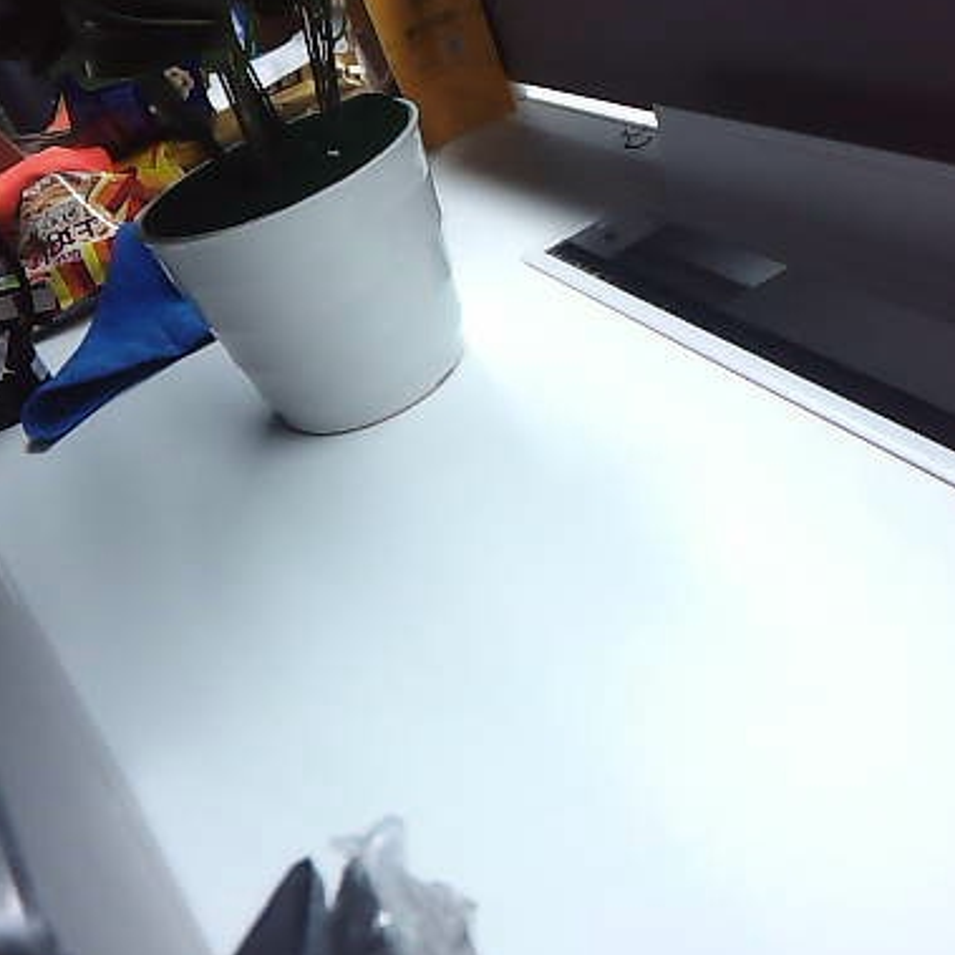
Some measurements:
**How far the fingers are from the white pot located at x=331, y=296? Roughly is fine. Reply in plain English.**
Distance is 42 centimetres.

